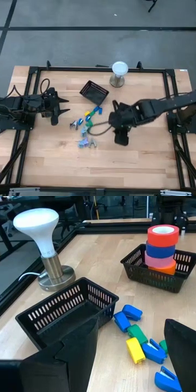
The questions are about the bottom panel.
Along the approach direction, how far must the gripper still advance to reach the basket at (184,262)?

Roughly 33.4cm.

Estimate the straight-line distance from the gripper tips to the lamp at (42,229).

Around 34.7cm to the lamp at (42,229).

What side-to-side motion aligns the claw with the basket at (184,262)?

Approximately 16.1cm to the right.

